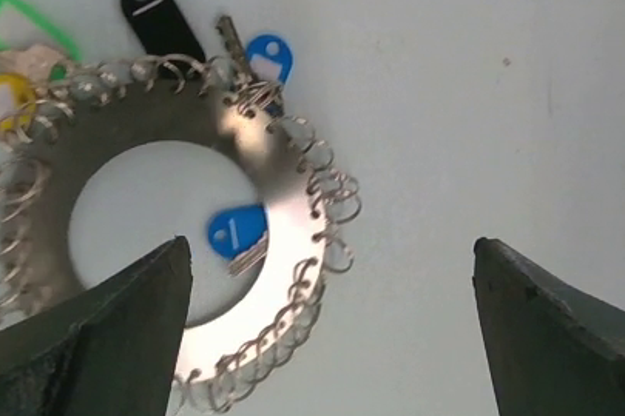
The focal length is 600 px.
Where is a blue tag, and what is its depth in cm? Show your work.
Pixel: (233, 230)
Endpoints: (210, 244), (265, 213)
Span in pixels = sqrt((265 - 210)^2 + (244 - 213)^2) = 63 px
Physical span: about 2.9 cm
Depth = focal length * physical span / span in pixels = 600 * 2.9 / 63 = 27.6 cm
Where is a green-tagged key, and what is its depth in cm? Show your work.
Pixel: (3, 22)
Endpoints: (9, 49), (36, 10)
Span in pixels = sqrt((36 - 9)^2 + (49 - 10)^2) = 47 px
Physical span: about 2.0 cm
Depth = focal length * physical span / span in pixels = 600 * 2.0 / 47 = 25.5 cm
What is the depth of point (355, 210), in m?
0.298
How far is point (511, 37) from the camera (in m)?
0.314
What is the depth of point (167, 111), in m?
0.267
